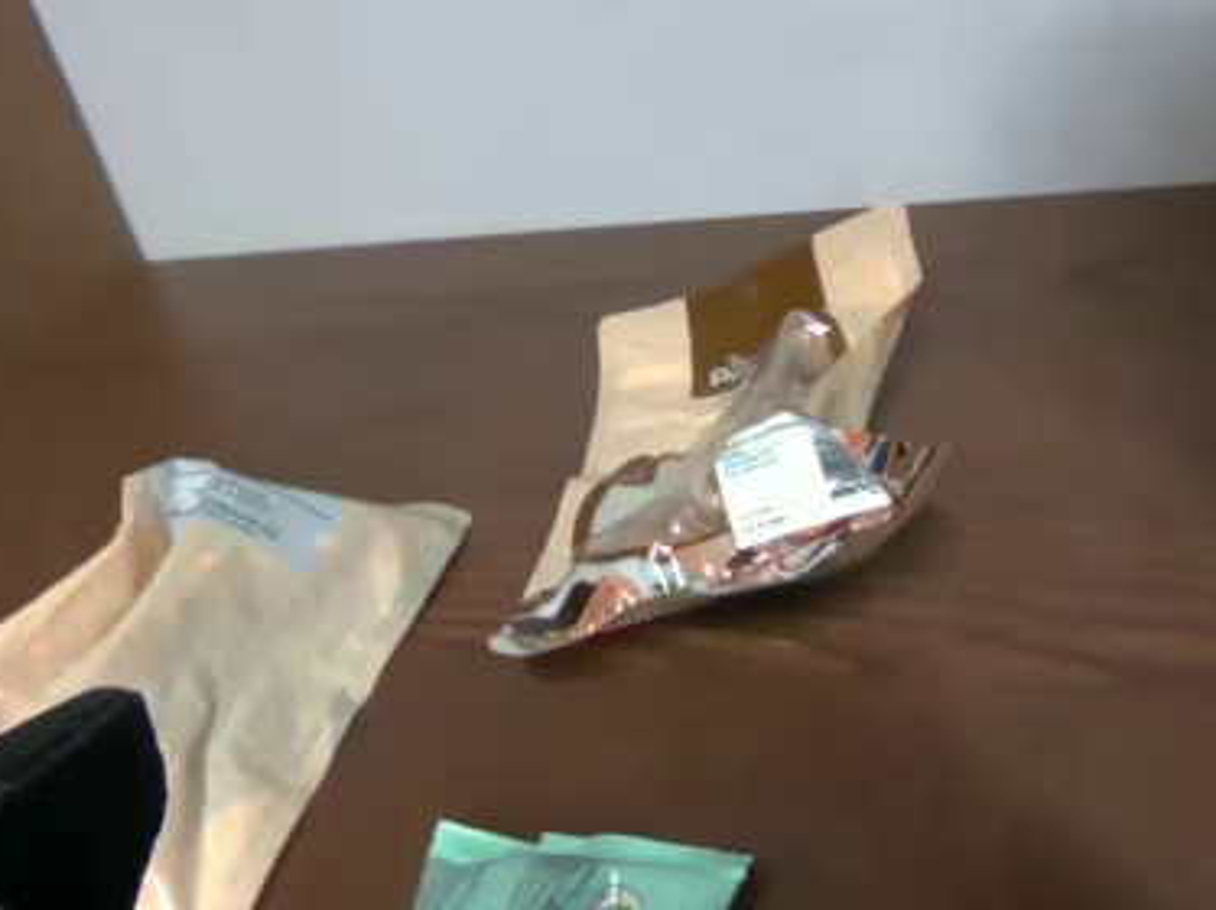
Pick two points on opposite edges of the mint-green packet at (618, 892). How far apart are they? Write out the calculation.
Real size ≈ 7.5 cm
Endpoints: (421, 892), (736, 892)
Size in pixels = 736 - 421 = 315 px
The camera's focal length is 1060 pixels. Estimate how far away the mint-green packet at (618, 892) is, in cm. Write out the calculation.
Distance from the camera = focal length · real size / size in pixels = 1060 · 7.5 / 315 = 25.2 cm
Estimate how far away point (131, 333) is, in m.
0.645
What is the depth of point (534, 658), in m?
0.351
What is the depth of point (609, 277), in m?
0.594
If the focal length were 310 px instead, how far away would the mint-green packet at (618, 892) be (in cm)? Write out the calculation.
Distance from the camera = focal length · real size / size in pixels = 310 · 7.5 / 315 = 7.4 cm
